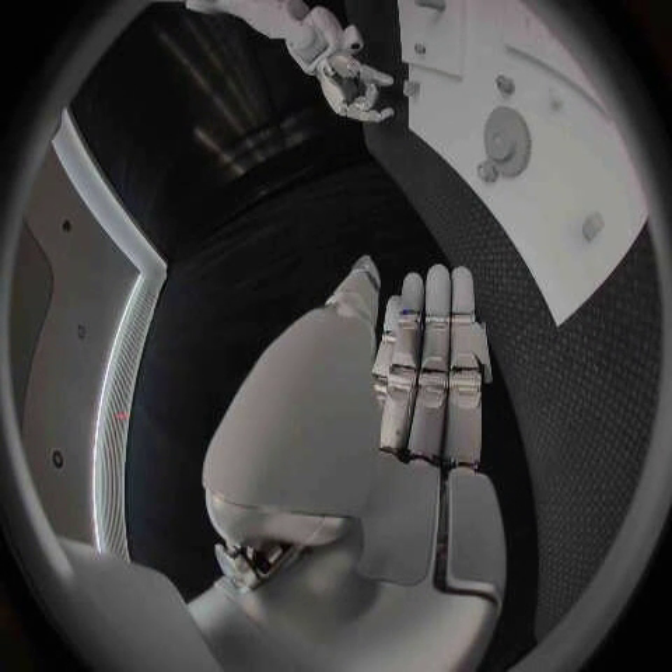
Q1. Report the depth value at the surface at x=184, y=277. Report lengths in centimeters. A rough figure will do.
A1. 121 centimeters.

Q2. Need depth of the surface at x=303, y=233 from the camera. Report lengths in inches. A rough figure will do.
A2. 41 inches.

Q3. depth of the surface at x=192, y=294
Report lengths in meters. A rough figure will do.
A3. 1.07 meters.

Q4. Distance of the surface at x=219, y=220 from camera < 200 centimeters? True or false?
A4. True.

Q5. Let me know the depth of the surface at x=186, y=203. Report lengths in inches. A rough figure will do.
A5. 47 inches.

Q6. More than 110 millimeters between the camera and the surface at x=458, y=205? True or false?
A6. True.

